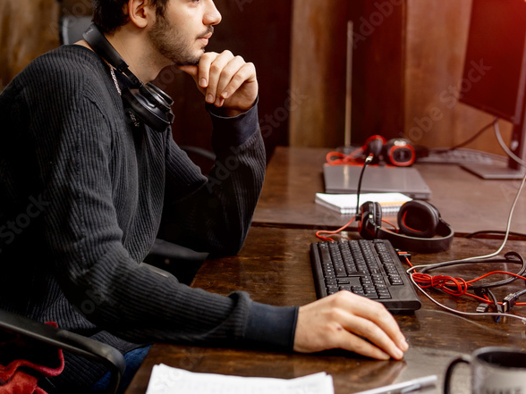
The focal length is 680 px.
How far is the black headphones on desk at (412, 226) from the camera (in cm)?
148.8
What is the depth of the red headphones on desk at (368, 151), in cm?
234.0
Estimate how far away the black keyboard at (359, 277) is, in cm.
122.4
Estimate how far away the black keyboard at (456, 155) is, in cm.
258.1
